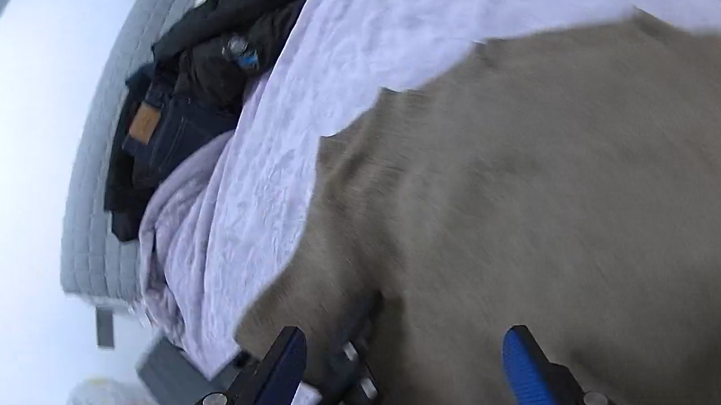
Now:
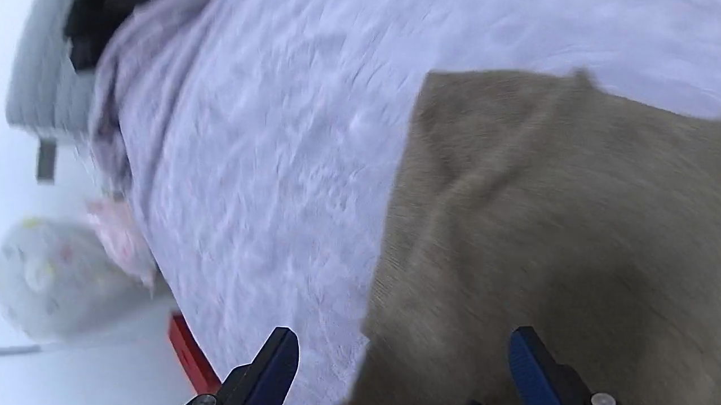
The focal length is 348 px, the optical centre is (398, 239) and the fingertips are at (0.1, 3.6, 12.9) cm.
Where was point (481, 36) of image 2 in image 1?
[350, 109]
